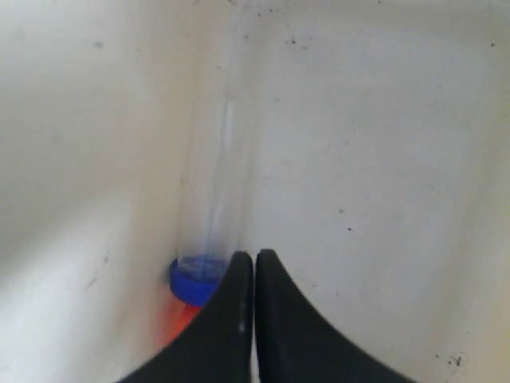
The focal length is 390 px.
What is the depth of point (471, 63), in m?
0.166
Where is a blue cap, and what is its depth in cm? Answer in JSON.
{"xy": [194, 286], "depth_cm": 20.7}
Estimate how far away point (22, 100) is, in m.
0.110
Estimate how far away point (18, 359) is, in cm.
12.5
